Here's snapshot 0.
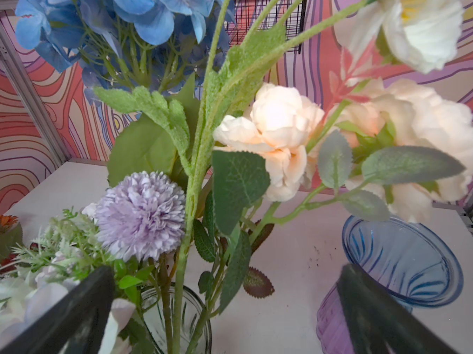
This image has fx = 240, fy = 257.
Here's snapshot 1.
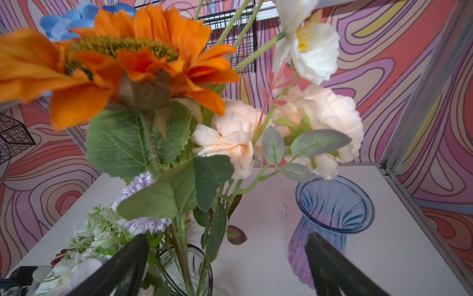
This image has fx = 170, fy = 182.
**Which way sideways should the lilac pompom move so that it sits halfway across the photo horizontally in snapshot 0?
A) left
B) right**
B

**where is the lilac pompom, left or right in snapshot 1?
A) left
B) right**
A

